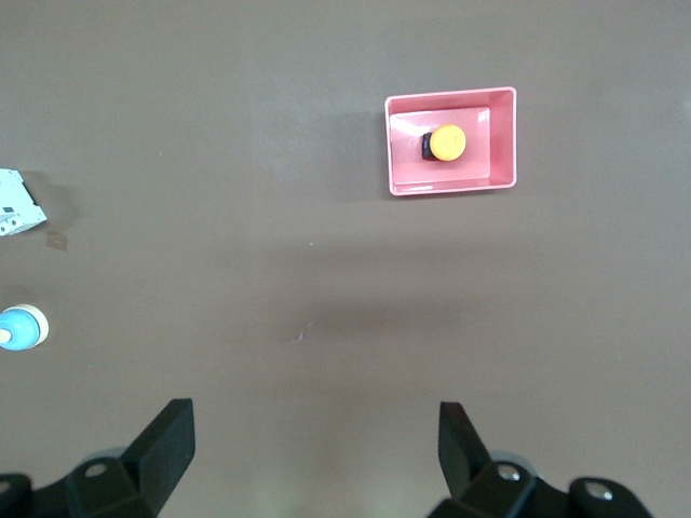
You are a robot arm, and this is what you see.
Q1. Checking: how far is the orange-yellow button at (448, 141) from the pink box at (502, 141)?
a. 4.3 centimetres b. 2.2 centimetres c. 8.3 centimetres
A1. c.

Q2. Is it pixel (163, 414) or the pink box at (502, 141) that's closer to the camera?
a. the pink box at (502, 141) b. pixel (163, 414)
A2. b.

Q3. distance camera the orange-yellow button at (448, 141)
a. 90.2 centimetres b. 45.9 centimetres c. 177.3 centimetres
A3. b.

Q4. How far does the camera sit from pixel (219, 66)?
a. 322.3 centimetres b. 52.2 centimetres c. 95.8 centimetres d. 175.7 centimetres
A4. b.

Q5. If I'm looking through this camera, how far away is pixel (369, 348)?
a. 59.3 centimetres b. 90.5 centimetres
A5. a.

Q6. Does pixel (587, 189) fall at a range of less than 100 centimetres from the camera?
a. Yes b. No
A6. a.

